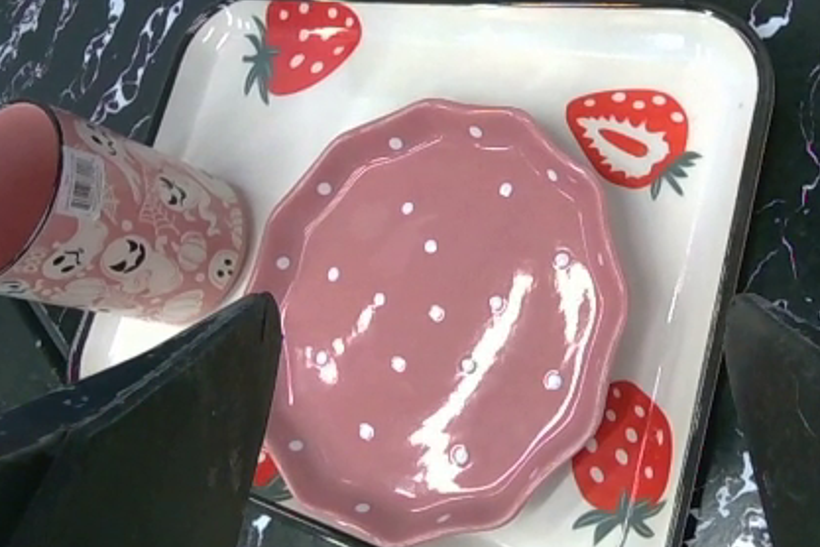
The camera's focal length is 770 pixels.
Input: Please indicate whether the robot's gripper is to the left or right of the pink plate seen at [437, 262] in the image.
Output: right
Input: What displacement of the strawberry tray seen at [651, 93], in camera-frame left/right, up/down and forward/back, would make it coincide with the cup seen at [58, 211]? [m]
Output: left by 0.251, down by 0.053 and back by 0.030
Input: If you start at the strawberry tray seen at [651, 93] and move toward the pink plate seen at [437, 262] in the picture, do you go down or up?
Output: down
